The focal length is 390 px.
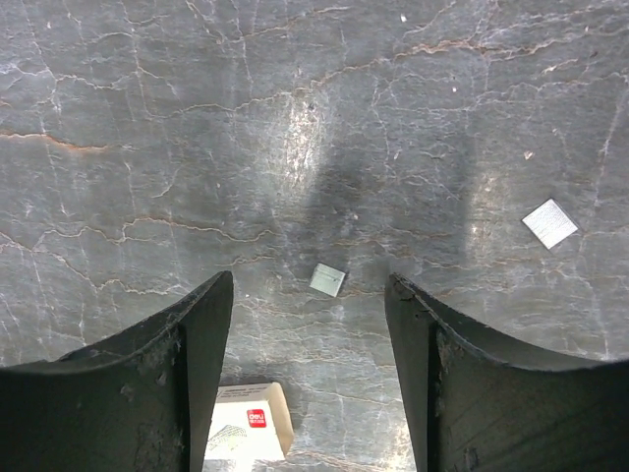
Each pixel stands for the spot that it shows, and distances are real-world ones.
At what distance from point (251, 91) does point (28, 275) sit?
154 mm

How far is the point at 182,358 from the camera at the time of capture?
3.69 inches

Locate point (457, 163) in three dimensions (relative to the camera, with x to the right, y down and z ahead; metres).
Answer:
(0.052, -0.026, 0.137)

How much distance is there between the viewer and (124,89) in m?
0.157

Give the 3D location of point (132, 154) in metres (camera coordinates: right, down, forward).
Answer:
(-0.078, -0.036, 0.165)

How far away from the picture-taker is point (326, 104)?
14.2 centimetres

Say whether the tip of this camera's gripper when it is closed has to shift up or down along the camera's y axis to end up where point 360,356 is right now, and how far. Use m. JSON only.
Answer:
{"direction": "down", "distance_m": 0.034}

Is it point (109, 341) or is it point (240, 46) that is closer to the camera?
point (109, 341)

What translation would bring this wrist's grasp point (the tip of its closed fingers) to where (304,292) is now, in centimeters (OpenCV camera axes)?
(-0.2, 0.6, 1.6)

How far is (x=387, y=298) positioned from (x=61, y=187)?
15.6 cm

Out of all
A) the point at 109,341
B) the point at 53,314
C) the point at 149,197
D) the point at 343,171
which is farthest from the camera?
the point at 53,314

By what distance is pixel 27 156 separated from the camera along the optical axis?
0.177 metres

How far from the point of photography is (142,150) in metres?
0.163

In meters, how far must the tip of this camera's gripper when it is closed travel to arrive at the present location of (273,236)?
0.026

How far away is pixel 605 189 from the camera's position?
0.424 ft

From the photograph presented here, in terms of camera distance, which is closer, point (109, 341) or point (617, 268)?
point (109, 341)

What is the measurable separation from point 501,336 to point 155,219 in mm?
144

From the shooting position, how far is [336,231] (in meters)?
0.154

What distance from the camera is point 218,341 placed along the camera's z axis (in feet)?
0.430

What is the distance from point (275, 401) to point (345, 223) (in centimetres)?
8.8

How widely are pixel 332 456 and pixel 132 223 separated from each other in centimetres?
14.6

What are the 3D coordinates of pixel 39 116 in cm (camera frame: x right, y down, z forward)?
(-12.2, -5.4, 17.0)

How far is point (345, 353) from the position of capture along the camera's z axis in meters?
0.169

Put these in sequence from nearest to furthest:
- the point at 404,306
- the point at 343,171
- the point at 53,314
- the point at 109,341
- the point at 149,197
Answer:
1. the point at 109,341
2. the point at 404,306
3. the point at 343,171
4. the point at 149,197
5. the point at 53,314

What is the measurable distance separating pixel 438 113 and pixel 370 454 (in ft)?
0.508

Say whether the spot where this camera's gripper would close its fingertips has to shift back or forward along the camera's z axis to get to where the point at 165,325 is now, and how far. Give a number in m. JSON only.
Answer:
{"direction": "back", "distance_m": 0.055}
